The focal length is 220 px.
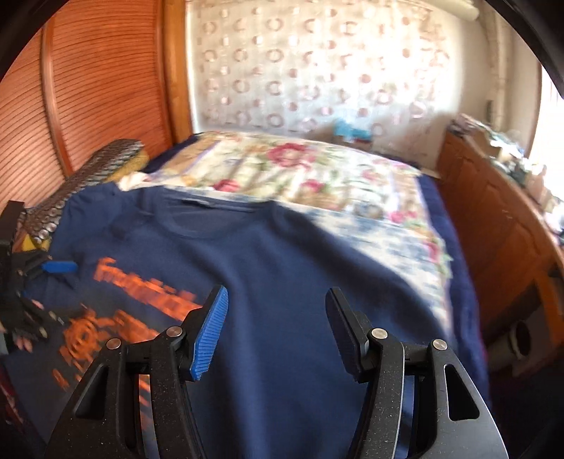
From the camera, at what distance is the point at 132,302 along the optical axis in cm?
18.7

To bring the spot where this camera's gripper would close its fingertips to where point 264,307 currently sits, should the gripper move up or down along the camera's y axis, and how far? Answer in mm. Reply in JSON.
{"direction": "down", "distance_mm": 31}

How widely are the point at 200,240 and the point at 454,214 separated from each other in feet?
5.722

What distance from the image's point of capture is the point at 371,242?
0.259 metres

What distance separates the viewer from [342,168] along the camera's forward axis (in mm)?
996

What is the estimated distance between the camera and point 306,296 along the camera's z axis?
0.667 ft

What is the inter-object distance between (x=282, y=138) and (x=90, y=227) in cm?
120.5

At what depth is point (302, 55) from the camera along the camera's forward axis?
1.344 m

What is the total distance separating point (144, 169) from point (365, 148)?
1519 mm

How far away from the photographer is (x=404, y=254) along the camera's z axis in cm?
24.3

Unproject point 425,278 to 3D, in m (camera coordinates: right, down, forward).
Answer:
(0.181, 0.053, 0.214)

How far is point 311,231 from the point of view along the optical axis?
25.6 centimetres

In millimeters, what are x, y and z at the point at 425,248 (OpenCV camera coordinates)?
(208, 20, 250)

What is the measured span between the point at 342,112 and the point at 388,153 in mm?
539

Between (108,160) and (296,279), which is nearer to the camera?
(296,279)

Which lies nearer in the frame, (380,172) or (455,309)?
(455,309)

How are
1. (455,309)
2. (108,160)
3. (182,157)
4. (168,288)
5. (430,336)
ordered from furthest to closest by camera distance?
1. (182,157)
2. (455,309)
3. (108,160)
4. (168,288)
5. (430,336)

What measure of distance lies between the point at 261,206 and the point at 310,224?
0.076 m

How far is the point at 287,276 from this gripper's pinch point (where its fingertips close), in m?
0.091

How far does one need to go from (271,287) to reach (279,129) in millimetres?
1951

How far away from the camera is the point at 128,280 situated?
0.681ft

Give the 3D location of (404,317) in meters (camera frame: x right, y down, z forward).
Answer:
(0.123, 0.080, 0.172)

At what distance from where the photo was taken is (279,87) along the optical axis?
1.589 m

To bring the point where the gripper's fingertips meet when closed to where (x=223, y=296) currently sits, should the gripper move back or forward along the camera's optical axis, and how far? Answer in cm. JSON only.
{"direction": "back", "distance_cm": 2.0}

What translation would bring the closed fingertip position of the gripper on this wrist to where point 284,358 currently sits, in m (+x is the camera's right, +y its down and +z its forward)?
(0.005, 0.065, 0.027)

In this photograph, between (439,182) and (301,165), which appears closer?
(301,165)

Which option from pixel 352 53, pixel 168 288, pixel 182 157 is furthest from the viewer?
pixel 352 53
